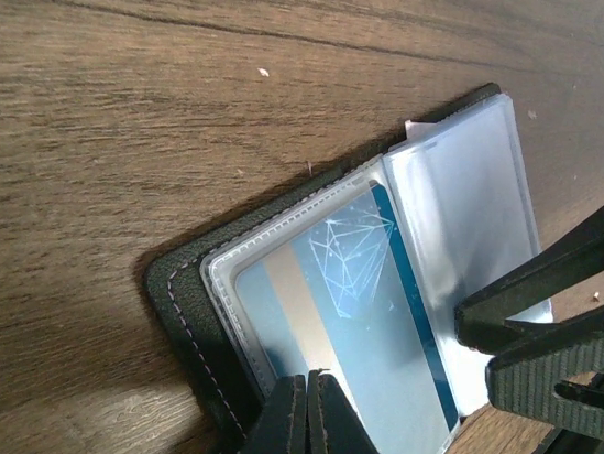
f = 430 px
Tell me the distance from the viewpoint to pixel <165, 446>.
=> approx. 85 millimeters
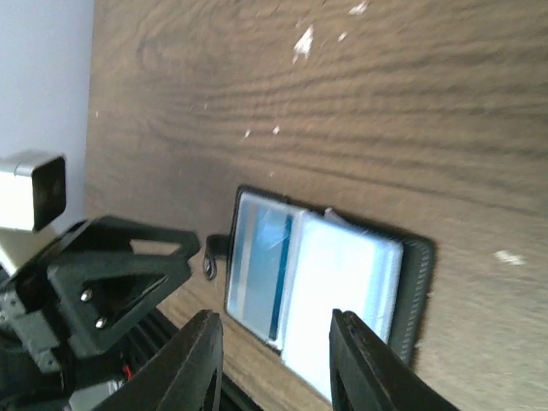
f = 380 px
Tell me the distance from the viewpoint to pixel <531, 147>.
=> approx. 145 millimeters
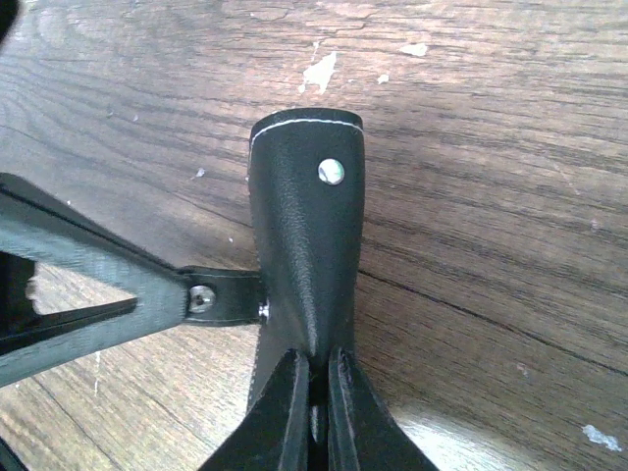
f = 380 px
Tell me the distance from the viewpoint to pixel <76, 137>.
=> approx. 253 millimeters
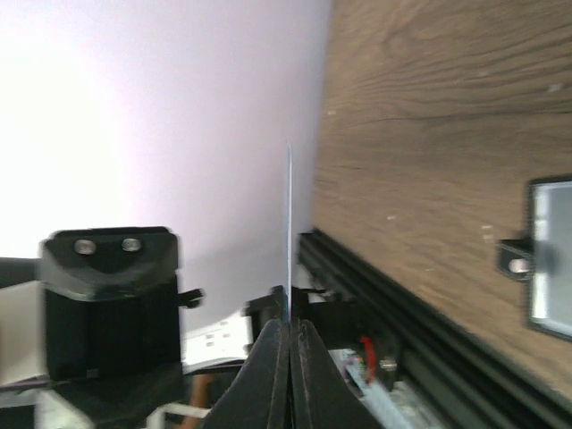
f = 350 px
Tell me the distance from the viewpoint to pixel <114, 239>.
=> approx. 183 millimeters
